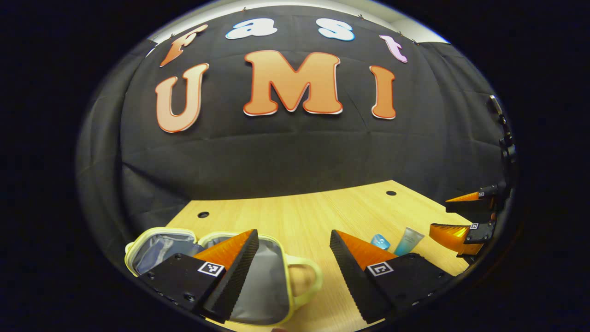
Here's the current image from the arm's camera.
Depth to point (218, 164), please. About 56.5 cm.
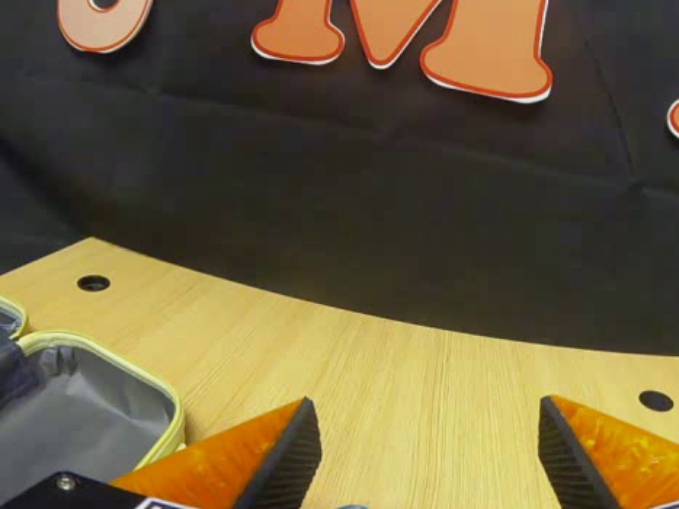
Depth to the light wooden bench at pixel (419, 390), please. About 51.1 cm.
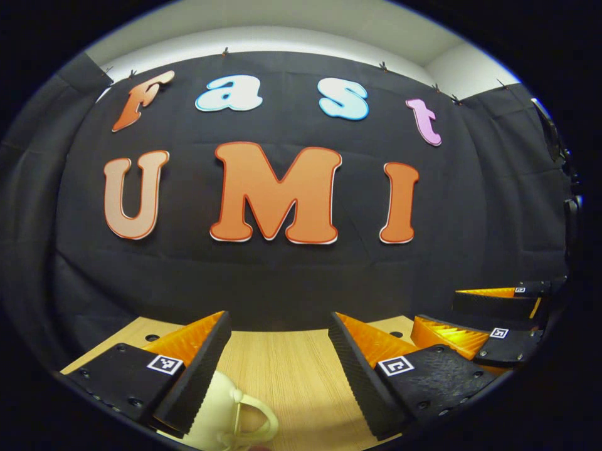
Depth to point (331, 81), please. About 55.5 cm.
